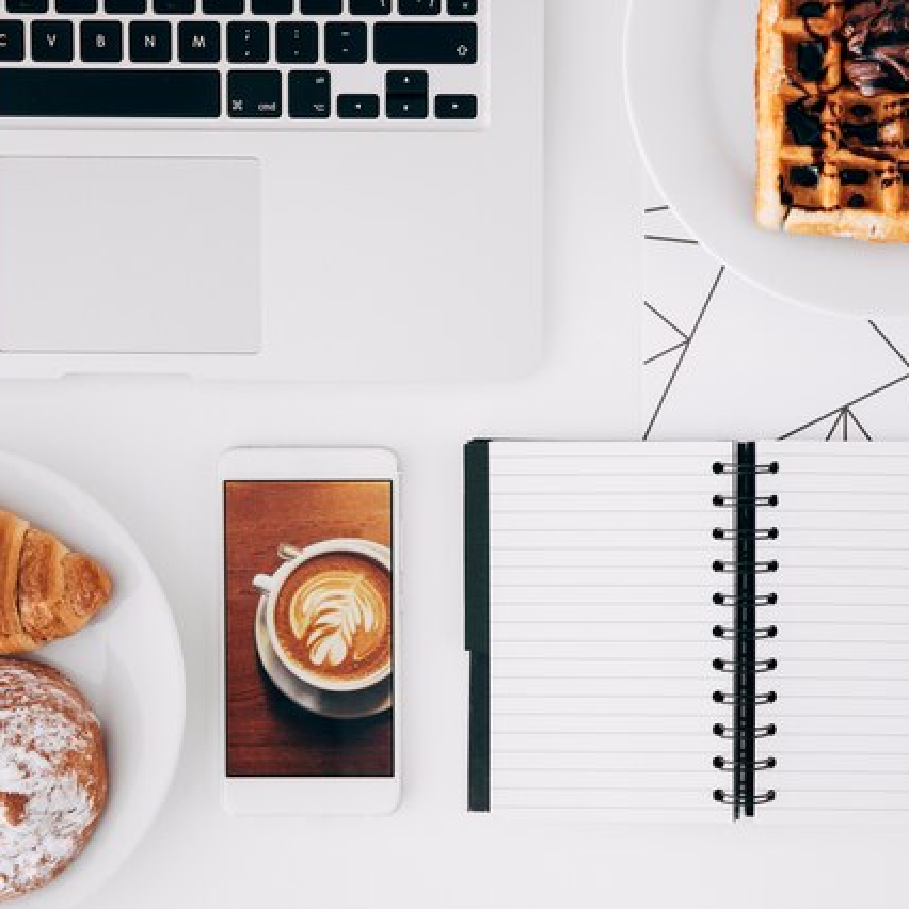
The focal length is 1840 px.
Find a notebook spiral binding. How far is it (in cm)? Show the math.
Location: (747, 630)
Endpoints: (743, 442), (743, 814)
Apparent size = 814 - 442 = 372 px
Real size ≈ 14.6 cm
Distance from the camera = focal length × real size / apparent size = 1840 × 14.6 / 372 = 72.2 cm
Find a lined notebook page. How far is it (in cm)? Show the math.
Location: (604, 630)
Endpoints: (604, 447), (609, 814)
Apparent size = √((609 - 604)² + (814 - 447)²) = 367 px
Real size ≈ 14.5 cm
Distance from the camera = focal length × real size / apparent size = 1840 × 14.5 / 367 = 72.7 cm
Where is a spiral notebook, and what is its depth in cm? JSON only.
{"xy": [747, 630], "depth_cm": 72.4}
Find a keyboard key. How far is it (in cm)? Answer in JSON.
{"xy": [103, 92], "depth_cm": 68.8}
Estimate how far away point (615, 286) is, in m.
0.73
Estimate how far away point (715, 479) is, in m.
0.72
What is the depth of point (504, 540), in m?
0.73
